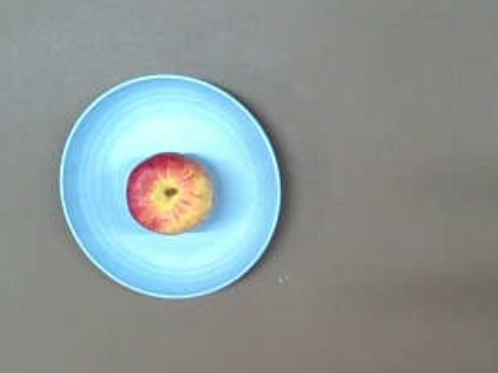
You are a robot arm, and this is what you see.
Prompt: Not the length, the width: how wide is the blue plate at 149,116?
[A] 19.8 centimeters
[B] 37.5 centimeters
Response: A

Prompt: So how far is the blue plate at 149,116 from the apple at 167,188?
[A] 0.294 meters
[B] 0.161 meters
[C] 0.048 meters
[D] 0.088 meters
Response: D

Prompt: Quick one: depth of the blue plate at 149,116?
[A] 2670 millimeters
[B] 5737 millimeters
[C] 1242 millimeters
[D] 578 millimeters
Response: D

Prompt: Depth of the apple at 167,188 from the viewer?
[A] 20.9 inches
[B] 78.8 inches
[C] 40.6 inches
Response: A

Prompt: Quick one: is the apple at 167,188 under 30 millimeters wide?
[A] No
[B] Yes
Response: A

